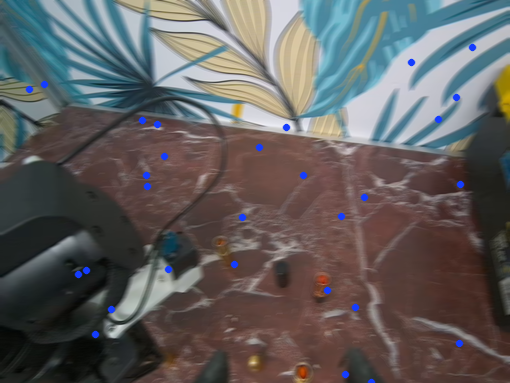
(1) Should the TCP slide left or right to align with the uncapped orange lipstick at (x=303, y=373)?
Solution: Right
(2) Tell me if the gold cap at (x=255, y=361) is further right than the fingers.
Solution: No
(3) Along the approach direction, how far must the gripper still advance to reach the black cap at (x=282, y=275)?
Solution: About 21 cm
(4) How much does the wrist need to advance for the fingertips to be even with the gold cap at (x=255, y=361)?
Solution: About 13 cm
